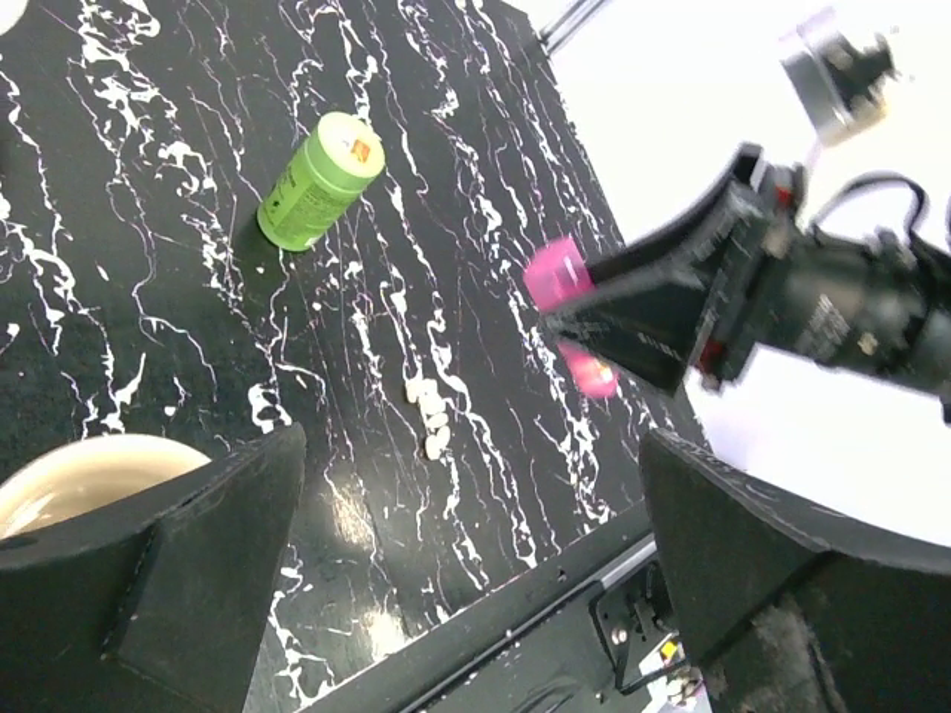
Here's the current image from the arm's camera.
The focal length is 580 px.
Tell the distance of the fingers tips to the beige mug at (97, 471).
15.1 centimetres
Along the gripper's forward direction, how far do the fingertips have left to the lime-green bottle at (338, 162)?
25.5 centimetres
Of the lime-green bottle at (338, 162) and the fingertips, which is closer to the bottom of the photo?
the fingertips
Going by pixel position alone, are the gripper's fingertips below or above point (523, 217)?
below
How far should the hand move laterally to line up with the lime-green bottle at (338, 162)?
8.9 centimetres to the left
